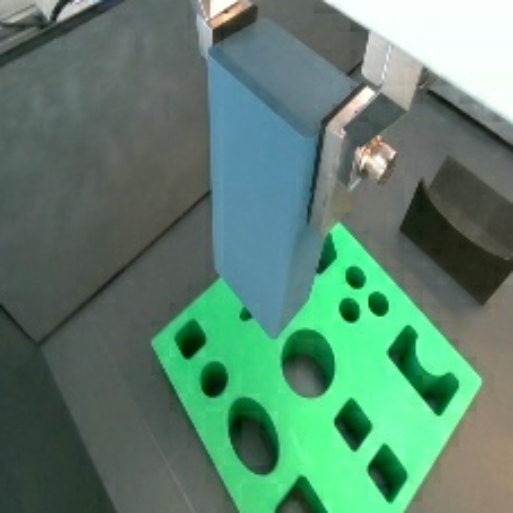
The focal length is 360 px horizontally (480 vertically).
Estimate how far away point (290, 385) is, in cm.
38.3
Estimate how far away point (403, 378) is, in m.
0.34
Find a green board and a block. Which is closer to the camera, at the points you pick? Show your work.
Green board: pixel (358, 401), depth ≈ 32.6 cm
Block: pixel (270, 96), depth ≈ 11.9 cm
Depths: 11.9 < 32.6
Closer: block
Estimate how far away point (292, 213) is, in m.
0.13
